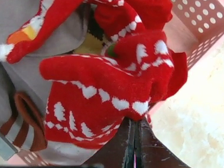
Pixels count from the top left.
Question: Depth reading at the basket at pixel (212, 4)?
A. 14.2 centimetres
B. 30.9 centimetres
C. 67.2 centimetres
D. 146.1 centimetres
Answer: B

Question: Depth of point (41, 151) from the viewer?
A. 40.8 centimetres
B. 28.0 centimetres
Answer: B

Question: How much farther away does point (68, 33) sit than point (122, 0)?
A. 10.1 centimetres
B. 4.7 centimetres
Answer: B

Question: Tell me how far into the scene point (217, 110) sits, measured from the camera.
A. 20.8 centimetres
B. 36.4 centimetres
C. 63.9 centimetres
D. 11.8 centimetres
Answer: B

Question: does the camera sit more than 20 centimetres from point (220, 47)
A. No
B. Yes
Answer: B

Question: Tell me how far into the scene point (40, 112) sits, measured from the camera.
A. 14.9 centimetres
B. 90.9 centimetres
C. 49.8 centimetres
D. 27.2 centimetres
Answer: D

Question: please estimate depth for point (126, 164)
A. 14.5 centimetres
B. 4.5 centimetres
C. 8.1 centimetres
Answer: C

